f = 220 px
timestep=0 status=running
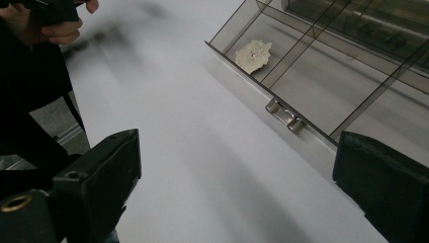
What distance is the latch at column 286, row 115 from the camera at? 17.9 centimetres.
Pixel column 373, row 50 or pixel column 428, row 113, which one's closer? Pixel column 428, row 113.
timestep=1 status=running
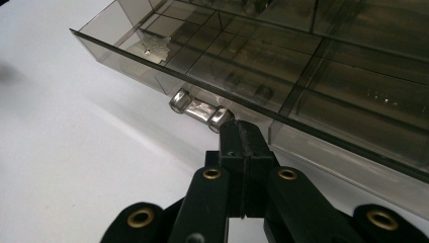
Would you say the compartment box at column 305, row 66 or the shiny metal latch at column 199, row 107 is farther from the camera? The compartment box.
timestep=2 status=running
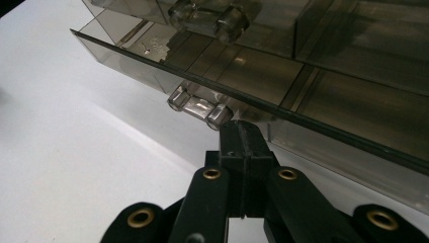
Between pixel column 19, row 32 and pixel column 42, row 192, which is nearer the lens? Pixel column 42, row 192.
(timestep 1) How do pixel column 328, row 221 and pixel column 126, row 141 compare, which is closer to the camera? Pixel column 328, row 221.
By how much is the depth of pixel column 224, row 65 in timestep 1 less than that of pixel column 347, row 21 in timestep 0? 3.2 centimetres.
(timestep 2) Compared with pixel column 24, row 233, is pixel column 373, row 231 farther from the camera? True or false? False.
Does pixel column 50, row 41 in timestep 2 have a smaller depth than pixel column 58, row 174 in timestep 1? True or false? False.
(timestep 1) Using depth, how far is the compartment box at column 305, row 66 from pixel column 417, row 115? 6.6 centimetres.
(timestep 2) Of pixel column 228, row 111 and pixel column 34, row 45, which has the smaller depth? Pixel column 228, row 111.
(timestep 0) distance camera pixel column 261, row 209 15.4 centimetres.
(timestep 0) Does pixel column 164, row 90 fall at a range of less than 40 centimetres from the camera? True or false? True.
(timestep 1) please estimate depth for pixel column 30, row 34 30.8 centimetres.
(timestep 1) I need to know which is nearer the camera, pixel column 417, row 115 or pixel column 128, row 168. Pixel column 417, row 115.
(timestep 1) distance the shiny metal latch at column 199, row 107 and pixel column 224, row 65 7.2 centimetres.
